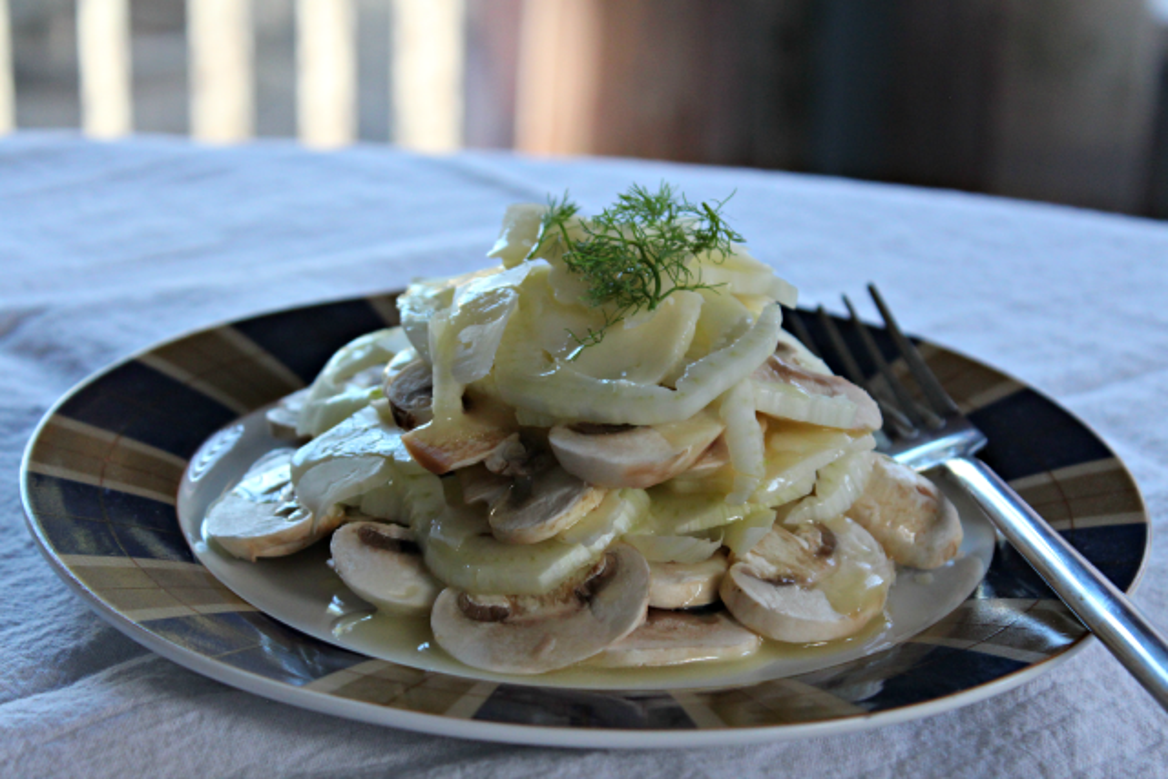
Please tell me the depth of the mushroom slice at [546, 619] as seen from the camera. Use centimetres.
Approximately 29.1 cm.

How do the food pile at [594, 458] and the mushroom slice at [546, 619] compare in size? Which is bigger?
It'd be the food pile.

